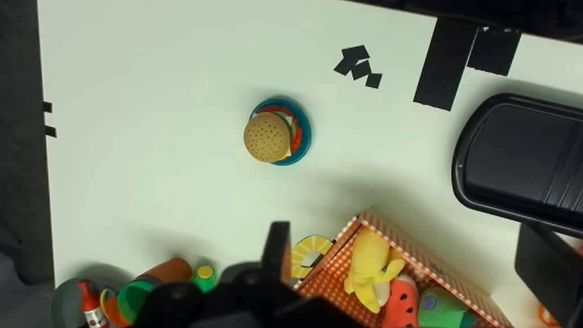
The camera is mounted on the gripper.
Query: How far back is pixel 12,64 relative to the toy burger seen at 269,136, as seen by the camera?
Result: Looks like 121.5 centimetres.
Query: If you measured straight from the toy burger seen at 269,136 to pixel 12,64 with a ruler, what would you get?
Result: Roughly 167.2 centimetres in a straight line.
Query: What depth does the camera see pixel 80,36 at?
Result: Close to 70.5 centimetres.
